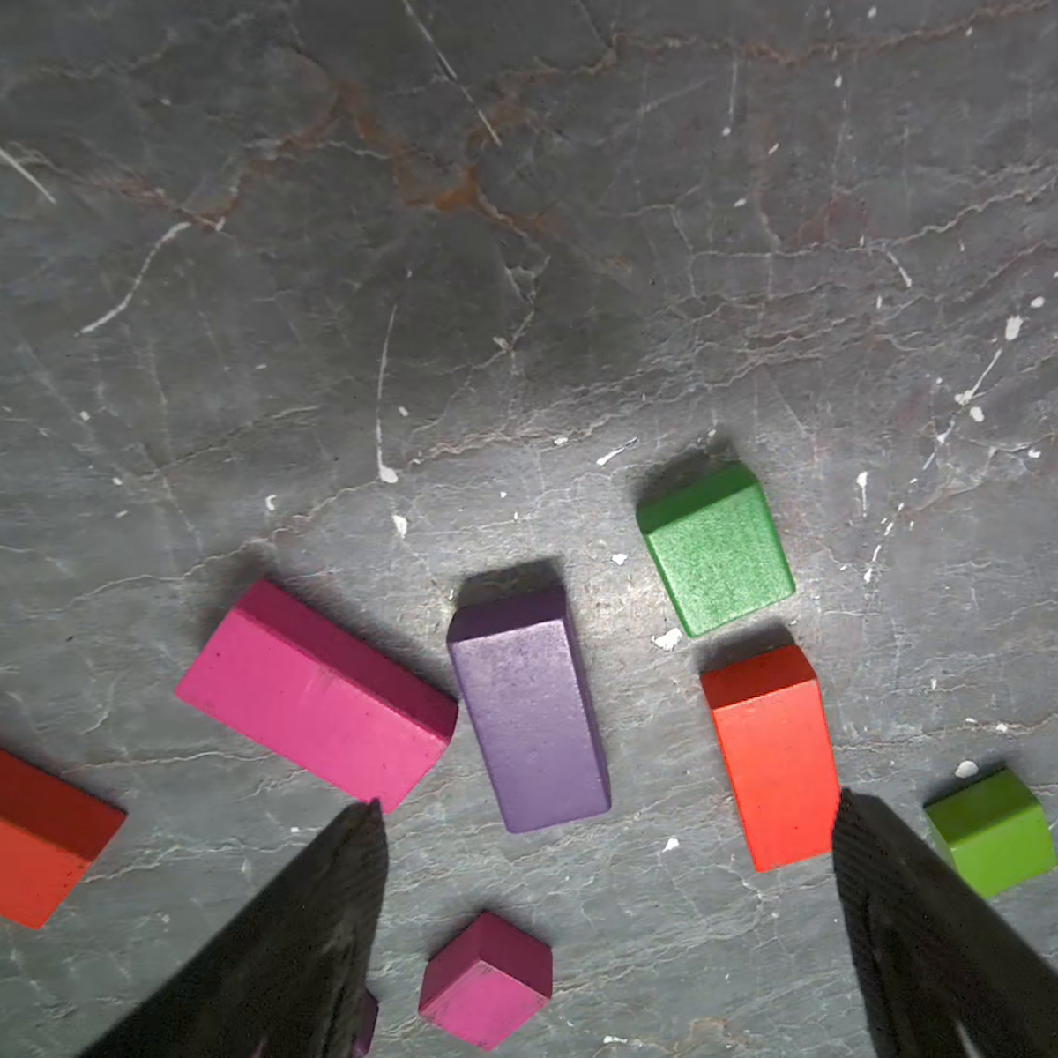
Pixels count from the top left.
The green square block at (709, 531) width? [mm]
28 millimetres
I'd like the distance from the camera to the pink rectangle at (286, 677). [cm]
13.8 centimetres
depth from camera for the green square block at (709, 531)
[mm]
136 millimetres
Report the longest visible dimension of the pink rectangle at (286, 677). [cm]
5.8 centimetres
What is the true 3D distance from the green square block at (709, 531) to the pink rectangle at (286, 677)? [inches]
4.1 inches
